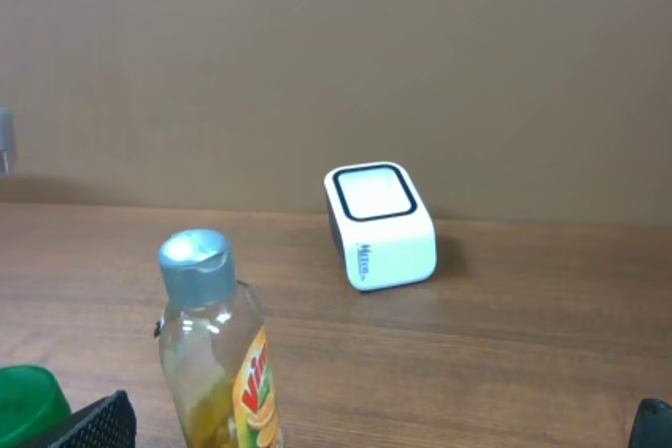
Question: Would a 30 inches advance of the TCP along its approach vector fall short of the white barcode scanner at (382, 224)? (yes/no)
Answer: No.

Question: depth from camera for the bottle at (213, 340)
Use inches. Digits only.
Answer: 8.9

Question: Lateral offset, tool tip to the bottle at (213, 340), in inches? Digits only. Positive means right.
Answer: -3.0

